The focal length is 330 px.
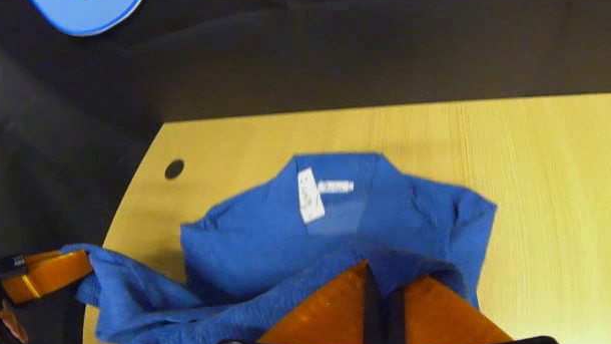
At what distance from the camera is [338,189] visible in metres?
0.468

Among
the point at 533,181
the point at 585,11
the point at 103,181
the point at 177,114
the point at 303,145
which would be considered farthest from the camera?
the point at 103,181

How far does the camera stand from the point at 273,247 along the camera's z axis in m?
0.449

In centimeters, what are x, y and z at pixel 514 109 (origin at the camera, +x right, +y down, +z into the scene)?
(34.2, -11.0, 43.6)

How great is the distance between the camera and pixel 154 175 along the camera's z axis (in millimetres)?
678

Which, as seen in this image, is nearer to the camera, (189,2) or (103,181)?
(189,2)

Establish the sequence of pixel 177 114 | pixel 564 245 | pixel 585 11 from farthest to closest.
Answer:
1. pixel 177 114
2. pixel 564 245
3. pixel 585 11

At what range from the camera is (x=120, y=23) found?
1.315 feet

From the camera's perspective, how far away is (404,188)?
0.421m

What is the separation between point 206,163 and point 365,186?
342 millimetres

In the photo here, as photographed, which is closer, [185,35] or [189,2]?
[189,2]

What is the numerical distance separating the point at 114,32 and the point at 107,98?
288mm

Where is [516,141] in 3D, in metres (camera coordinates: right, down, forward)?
(0.317, -0.044, 0.407)

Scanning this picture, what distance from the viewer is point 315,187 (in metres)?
0.486

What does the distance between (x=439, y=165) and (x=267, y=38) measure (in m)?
0.321

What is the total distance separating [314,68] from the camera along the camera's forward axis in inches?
17.92

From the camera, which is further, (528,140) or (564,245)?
(528,140)

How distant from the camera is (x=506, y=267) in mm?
314

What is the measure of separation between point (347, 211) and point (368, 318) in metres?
0.344

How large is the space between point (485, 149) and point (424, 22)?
23.7cm

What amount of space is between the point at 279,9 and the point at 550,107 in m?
0.464

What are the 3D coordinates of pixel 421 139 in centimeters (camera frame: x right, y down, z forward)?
(18.1, -5.5, 47.7)

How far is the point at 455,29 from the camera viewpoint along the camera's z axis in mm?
317
